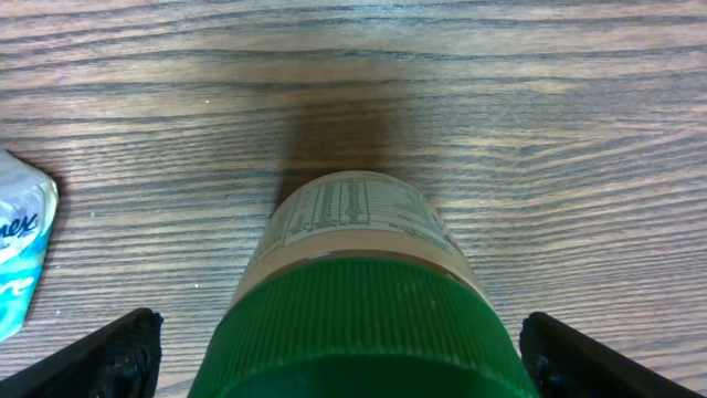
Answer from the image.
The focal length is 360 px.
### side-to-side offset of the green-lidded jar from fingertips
Right by 0.2 centimeters

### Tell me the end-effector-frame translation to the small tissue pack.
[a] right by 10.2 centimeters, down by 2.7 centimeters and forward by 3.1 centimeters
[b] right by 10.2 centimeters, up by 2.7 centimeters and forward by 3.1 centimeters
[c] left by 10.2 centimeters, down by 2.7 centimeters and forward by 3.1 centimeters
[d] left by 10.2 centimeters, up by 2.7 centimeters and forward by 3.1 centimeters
[d]

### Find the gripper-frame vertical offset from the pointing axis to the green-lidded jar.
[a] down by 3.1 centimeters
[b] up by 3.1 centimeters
[b]

